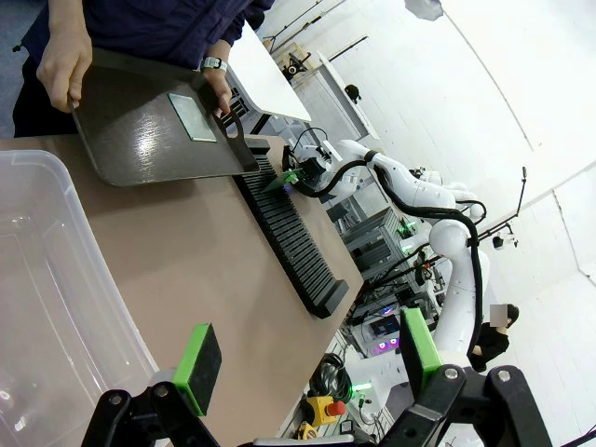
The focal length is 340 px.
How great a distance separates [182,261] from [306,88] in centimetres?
385.8

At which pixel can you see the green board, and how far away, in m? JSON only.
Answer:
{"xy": [276, 184], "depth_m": 0.881}

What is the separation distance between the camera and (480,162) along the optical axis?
3633mm

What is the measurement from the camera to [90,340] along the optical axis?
33.5 cm

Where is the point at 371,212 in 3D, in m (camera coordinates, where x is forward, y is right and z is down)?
(3.817, 0.836, -0.179)

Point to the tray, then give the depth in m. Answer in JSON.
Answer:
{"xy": [130, 140], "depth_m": 0.472}

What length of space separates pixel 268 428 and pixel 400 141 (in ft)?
12.951

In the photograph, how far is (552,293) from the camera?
354.8 centimetres

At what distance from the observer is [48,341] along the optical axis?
0.956 feet

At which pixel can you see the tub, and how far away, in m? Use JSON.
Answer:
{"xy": [56, 279], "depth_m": 0.334}

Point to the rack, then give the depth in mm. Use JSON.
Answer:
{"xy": [289, 237], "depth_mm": 827}

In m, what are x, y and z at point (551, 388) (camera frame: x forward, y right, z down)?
(2.764, 2.909, 1.841)

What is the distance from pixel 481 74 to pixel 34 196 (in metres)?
4.320

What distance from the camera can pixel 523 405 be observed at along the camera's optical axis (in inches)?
2.76

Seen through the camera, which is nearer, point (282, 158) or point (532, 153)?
point (282, 158)

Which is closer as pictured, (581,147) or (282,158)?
(282,158)

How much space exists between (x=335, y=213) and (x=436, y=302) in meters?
1.131

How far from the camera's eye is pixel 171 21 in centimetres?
50.4

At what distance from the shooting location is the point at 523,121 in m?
3.284

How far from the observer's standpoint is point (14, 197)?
0.979 feet

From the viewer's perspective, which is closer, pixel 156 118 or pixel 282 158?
pixel 156 118
